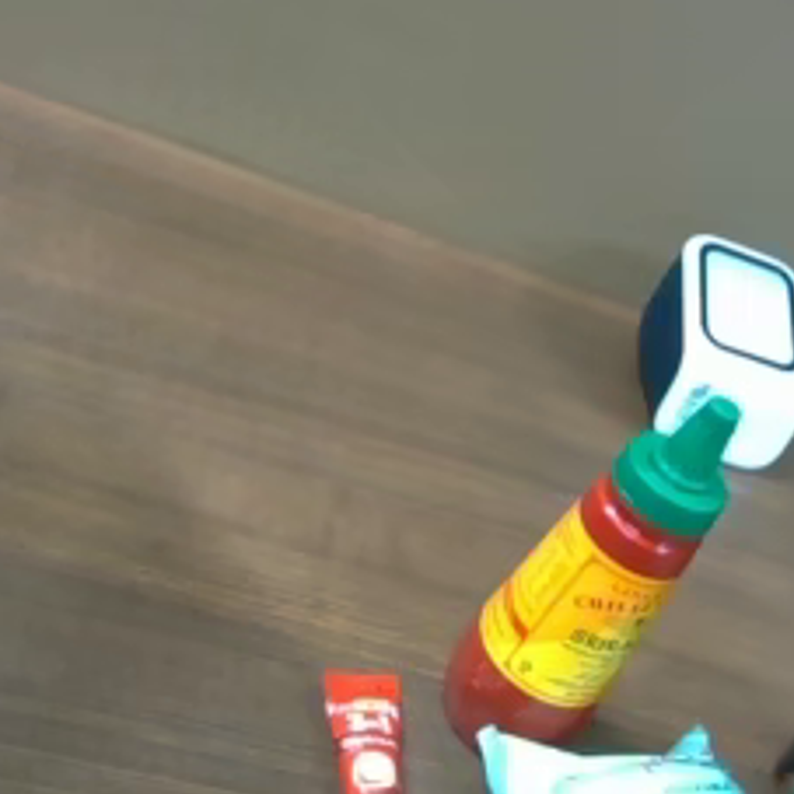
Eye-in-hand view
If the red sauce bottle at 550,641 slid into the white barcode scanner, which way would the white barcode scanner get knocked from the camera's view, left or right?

right

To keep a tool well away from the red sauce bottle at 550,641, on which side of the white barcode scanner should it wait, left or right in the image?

right

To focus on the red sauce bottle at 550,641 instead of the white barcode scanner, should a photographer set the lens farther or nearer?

nearer

